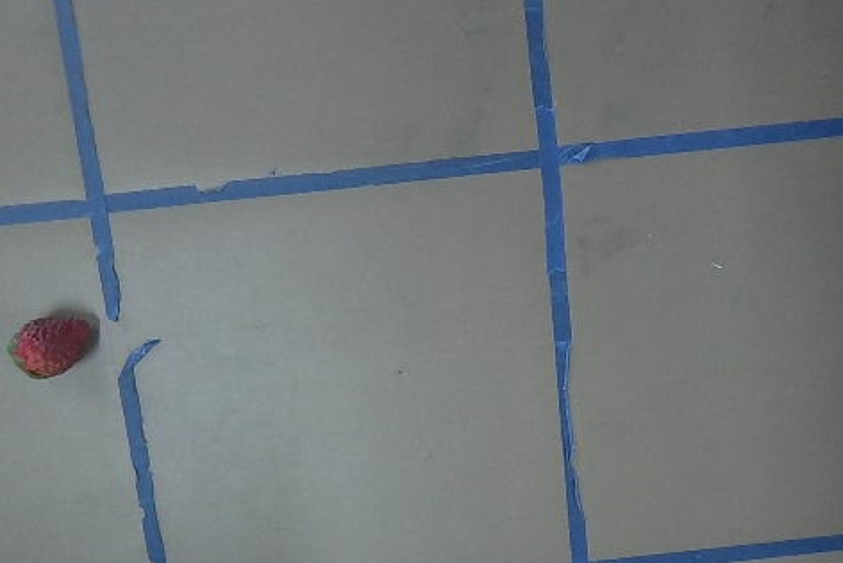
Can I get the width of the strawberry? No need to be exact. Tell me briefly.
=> 40mm or so.
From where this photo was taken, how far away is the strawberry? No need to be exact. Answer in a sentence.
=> I'd estimate 433mm.
